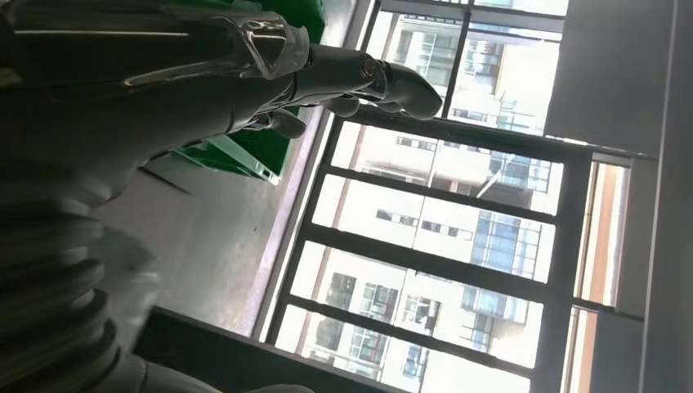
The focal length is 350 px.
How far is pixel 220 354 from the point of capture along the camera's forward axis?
37.5 cm

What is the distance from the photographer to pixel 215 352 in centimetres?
37.5

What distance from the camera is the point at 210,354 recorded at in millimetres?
374

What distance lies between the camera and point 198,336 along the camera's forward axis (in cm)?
38.2

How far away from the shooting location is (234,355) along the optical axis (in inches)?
14.75
